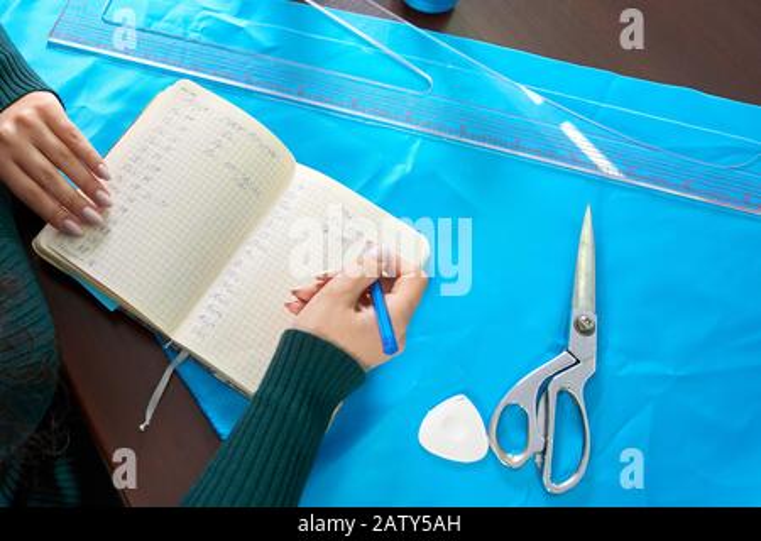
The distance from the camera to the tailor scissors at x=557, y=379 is 34 inches.
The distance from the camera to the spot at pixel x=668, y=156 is 39 inches.
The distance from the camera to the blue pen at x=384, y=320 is 32 inches.
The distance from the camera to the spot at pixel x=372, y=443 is 33 inches.
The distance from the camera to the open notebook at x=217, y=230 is 34 inches.
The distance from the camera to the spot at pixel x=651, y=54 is 41 inches.
